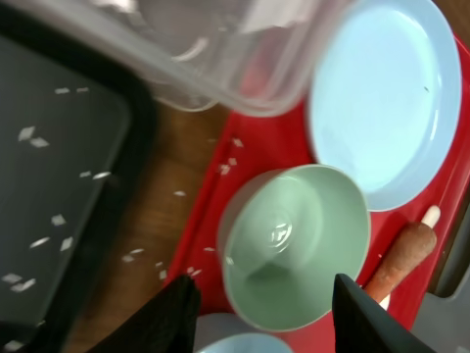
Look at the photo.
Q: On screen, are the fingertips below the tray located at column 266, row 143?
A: yes
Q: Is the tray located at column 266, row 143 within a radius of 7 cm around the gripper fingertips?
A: no
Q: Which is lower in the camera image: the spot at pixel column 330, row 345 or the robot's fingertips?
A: the spot at pixel column 330, row 345
